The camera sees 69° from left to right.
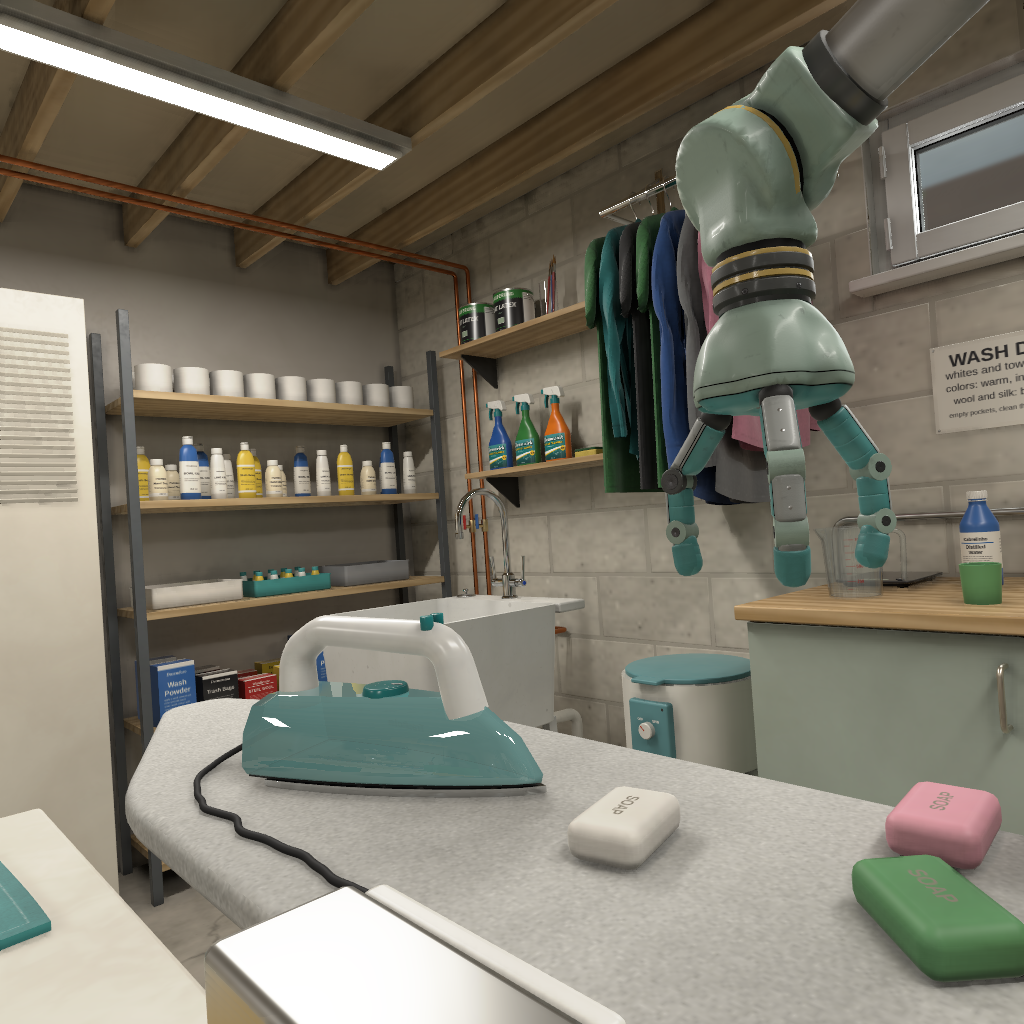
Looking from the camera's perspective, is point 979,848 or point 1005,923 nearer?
point 1005,923

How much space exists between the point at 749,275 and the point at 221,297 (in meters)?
2.86

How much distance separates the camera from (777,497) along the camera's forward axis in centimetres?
38.3

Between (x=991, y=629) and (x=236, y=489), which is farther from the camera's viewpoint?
(x=236, y=489)

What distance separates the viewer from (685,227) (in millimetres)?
1691

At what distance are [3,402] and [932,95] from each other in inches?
99.72

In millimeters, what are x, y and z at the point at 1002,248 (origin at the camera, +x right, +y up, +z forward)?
(1072, 576, 1627)

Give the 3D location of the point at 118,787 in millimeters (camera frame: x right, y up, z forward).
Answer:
(-1334, -934, 2523)

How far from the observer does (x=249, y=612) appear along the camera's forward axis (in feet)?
9.53

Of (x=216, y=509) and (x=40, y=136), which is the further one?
(x=216, y=509)

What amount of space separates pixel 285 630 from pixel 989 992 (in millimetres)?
2912

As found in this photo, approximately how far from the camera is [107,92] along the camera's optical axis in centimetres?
201.7

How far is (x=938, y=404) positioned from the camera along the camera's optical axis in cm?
180.1

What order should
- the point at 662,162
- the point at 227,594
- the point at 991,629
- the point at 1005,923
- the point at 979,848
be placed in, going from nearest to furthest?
1. the point at 1005,923
2. the point at 979,848
3. the point at 991,629
4. the point at 662,162
5. the point at 227,594

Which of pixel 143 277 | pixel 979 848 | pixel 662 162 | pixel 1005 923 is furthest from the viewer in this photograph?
pixel 143 277

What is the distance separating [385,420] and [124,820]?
1.76 m

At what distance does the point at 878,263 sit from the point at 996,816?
1.82 meters

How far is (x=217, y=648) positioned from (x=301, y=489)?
26.79 inches

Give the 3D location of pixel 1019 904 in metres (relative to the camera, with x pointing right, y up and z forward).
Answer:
(0.270, -0.209, 0.396)

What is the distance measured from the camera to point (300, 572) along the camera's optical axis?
2773 mm

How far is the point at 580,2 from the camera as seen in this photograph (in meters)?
1.60

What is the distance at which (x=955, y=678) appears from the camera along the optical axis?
1.26 metres

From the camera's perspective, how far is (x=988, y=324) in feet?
5.65
